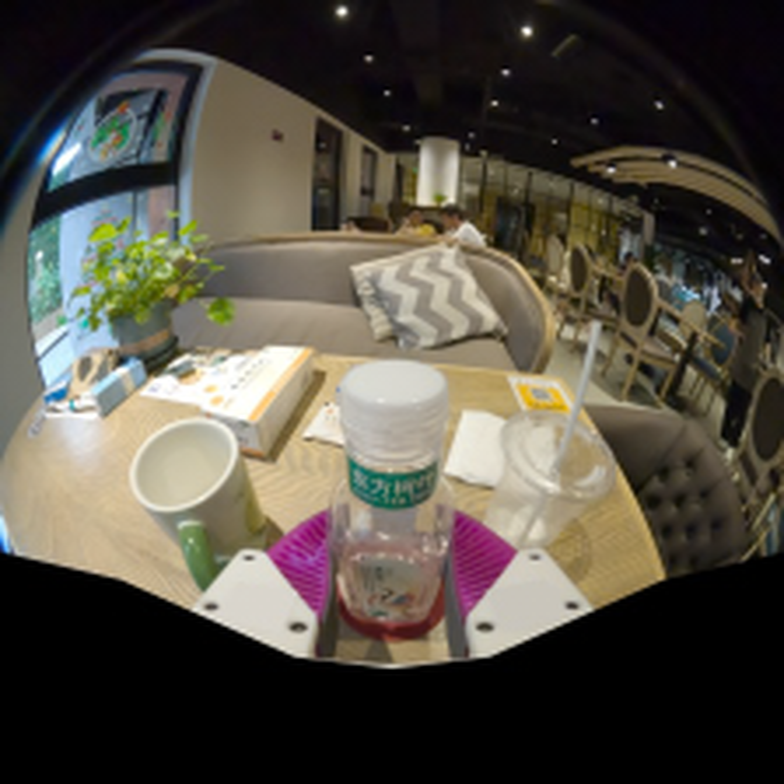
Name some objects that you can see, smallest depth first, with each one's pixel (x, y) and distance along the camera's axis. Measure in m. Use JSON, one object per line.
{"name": "clear plastic cup", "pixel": [533, 502], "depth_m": 0.164}
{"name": "white drinking straw", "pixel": [519, 537], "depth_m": 0.191}
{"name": "white mug", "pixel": [190, 477], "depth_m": 0.194}
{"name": "white cardboard box", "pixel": [257, 400], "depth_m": 0.295}
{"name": "white napkin", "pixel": [477, 456], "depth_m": 0.317}
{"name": "white napkin", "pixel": [327, 425], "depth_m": 0.346}
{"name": "yellow QR code card", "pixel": [533, 393], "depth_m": 0.439}
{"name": "gray chevron pillow", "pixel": [432, 299], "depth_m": 1.047}
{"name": "gray sofa", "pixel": [292, 288], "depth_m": 1.334}
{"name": "wooden chair", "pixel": [638, 309], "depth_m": 1.548}
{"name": "wooden chair", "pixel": [579, 306], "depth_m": 2.314}
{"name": "wooden chair", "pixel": [554, 253], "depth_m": 3.033}

